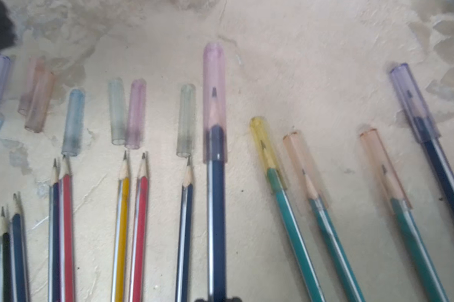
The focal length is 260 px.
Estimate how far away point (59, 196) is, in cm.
17.4
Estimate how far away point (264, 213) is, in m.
0.16
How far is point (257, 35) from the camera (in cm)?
18.7
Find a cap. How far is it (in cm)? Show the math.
Location: (413, 103)
Endpoints: (397, 66), (429, 140)
Apparent size = sqrt((429 - 397)^2 + (140 - 66)^2) = 81 px
Real size: about 4.7 cm
Depth = focal length * real size / apparent size = 260 * 4.7 / 81 = 15.1 cm
